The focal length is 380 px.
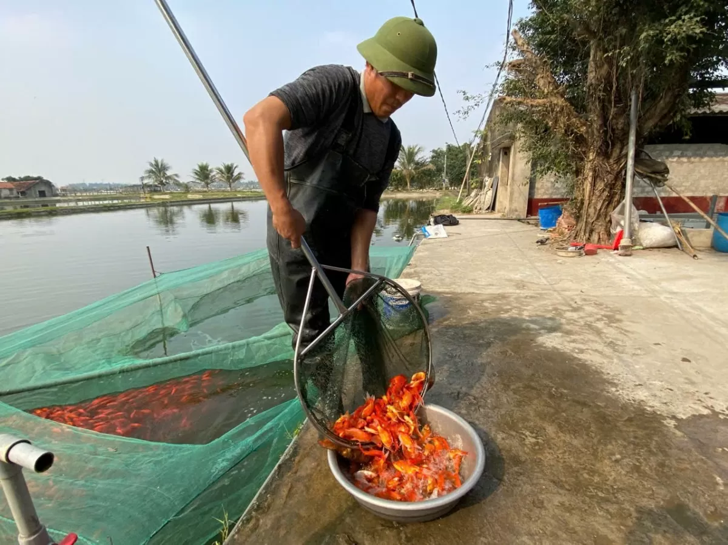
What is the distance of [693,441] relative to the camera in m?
1.83

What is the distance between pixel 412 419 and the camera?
5.50 feet

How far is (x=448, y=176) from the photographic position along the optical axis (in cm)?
3784

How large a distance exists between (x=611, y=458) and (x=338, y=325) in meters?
1.40

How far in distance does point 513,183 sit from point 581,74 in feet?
14.4

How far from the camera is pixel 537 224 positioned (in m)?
10.3

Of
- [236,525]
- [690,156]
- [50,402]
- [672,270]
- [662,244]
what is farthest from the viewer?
[690,156]

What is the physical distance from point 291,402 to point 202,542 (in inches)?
29.7

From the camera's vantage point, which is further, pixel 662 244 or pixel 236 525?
pixel 662 244

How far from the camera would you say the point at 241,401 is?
134 inches

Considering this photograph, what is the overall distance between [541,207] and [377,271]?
699 cm

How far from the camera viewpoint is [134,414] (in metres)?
3.00

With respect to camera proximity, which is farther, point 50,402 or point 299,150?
point 50,402

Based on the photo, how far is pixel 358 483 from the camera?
154 centimetres

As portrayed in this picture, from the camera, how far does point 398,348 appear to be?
198cm

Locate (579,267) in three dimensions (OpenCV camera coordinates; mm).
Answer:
(3048, -77, 5344)

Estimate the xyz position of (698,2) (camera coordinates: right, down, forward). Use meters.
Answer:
(3.88, -3.14, 4.38)

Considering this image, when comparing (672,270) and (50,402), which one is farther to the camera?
(672,270)

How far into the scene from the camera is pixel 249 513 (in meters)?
1.50

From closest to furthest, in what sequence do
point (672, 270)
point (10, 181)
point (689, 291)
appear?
point (689, 291) < point (672, 270) < point (10, 181)

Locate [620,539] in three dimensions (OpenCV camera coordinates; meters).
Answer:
(0.92, 0.96, 1.35)

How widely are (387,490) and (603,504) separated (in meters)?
0.86

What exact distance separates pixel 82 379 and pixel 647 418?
3.55m
